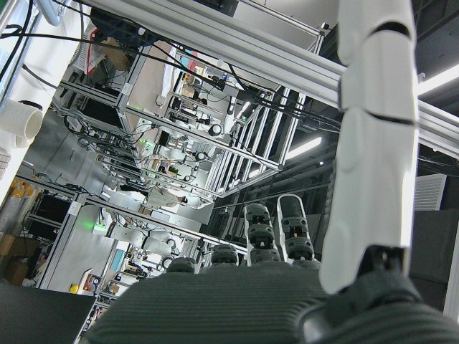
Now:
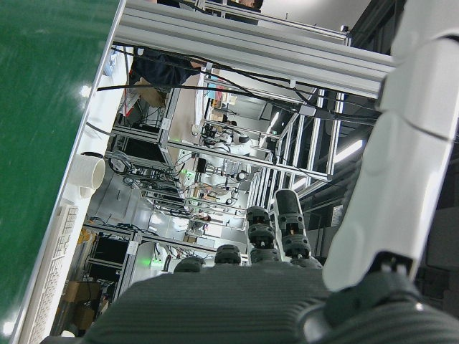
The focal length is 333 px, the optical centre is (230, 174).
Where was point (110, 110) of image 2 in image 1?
[60, 62]
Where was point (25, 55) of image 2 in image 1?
out of view
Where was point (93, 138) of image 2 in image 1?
[36, 88]
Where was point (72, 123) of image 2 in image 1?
out of view
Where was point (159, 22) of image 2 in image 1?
out of view
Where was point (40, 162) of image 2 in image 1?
out of view
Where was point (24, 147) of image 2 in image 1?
out of view
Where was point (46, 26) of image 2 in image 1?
out of view
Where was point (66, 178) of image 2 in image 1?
out of view
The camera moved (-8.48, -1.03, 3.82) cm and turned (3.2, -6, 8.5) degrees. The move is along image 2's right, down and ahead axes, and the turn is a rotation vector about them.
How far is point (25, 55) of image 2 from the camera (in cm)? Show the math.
In image 1: out of view, so can't triangulate
Depth ≈ 20.5 cm
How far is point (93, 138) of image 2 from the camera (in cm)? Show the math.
In image 1: (36, 88)
Lens distortion: small
Corrected for the turn = (36, 88) rotated by (-3.2, 6, -8.5) degrees = (73, 137)
Shift in x = 73 - 93 = -20 px
Pixels from centre = 73 - 230 = -157 px
Depth = (focal length * move right - pixels from centre * move ahead) / shift = (333 * (-8.48) - (-157) * 3.82) / (-20) = (-2823.84 - (-599.74)) / (-20) = -2224.1 / (-20) = 111.2 cm
